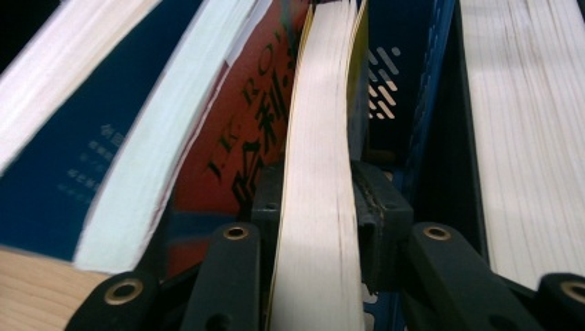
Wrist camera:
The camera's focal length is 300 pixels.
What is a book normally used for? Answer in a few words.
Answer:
Reading.
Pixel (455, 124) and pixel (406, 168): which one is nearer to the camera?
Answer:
pixel (455, 124)
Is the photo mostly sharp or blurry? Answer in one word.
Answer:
Blurry
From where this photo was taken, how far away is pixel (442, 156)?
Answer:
11.6 cm
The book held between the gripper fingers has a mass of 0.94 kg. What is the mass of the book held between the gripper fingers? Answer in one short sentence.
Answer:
The book held between the gripper fingers has a mass of 0.94 kg.
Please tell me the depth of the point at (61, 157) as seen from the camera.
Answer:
9.8 cm
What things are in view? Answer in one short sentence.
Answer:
Several books, a dark blue plastic basket or crate, black gripper fingers and a light wooden surface are in view.
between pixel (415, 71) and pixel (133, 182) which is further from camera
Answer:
pixel (415, 71)
